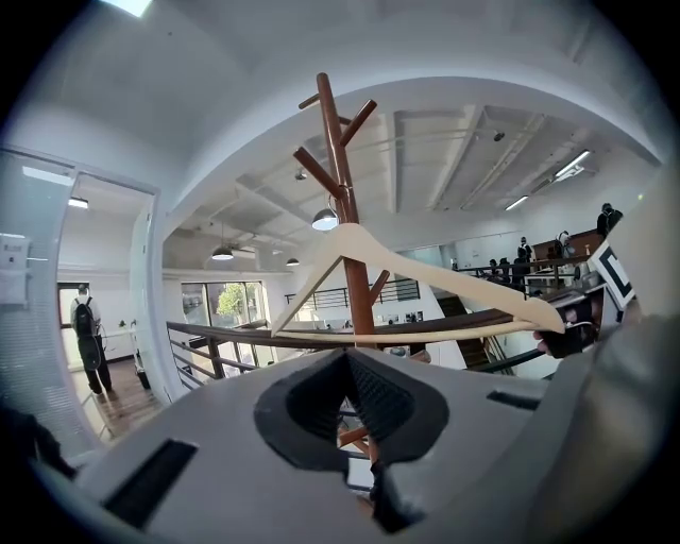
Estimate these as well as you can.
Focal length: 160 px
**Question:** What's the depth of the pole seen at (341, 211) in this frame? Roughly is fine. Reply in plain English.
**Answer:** The distance from the camera to the pole seen at (341, 211) comes out to 0.2 m.

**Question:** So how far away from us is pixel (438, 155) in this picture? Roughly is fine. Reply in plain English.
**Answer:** Pixel (438, 155) has a depth from the camera of 3.0 m.

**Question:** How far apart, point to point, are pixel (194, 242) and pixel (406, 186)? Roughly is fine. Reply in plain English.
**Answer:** From pixel (194, 242) to pixel (406, 186) it is 6.4 m.

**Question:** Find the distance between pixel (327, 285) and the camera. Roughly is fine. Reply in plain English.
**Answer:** The estimated depth of pixel (327, 285) from the camera is 6.7 m.

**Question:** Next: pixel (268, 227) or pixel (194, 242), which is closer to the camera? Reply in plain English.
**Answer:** Looking at pixel (268, 227) and pixel (194, 242), what sits nearer the lens is pixel (194, 242).

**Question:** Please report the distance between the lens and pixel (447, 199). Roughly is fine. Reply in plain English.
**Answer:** The estimated depth of pixel (447, 199) from the camera is 4.8 m.

